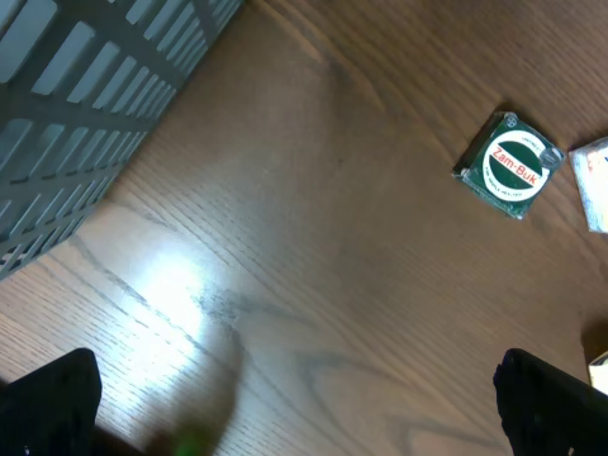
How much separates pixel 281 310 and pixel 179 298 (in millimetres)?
89

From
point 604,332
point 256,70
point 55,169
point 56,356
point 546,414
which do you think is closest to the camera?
point 546,414

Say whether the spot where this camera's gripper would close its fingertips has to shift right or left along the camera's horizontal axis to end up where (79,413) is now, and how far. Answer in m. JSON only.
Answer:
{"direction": "left", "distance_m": 0.047}

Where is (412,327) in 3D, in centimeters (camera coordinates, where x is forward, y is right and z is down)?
(37.0, 9.7, 8.9)

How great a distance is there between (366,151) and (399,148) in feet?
0.091

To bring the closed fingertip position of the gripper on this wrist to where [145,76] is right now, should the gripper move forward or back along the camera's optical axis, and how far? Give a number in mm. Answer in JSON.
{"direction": "forward", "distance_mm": 118}

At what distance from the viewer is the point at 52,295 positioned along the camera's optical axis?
34.5 cm

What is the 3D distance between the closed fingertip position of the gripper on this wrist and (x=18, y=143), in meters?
0.126

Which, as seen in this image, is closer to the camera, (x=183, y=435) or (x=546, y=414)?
(x=546, y=414)

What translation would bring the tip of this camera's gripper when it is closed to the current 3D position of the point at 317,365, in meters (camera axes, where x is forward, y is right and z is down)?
(0.274, 0.015, 0.089)

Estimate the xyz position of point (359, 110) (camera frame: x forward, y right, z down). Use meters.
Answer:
(0.339, 0.045, -0.096)

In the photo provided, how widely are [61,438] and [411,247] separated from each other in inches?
12.23

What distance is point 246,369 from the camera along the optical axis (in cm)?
36.5

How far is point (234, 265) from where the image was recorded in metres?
0.351

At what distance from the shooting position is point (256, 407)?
0.371 metres

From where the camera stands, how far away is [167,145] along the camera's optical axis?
33.3 centimetres

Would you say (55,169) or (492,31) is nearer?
(55,169)

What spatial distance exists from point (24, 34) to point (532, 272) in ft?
1.291

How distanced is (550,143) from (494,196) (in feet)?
0.196

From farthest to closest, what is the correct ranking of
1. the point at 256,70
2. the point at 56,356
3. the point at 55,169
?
the point at 56,356, the point at 256,70, the point at 55,169

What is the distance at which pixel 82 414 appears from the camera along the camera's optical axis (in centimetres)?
9.0

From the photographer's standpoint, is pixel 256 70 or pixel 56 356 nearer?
pixel 256 70

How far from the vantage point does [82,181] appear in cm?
24.7

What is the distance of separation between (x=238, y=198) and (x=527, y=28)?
0.901 feet

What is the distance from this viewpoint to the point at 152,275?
347 millimetres

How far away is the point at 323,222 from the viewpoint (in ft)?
1.150

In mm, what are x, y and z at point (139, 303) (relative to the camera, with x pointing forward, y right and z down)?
(350, -142, 65)
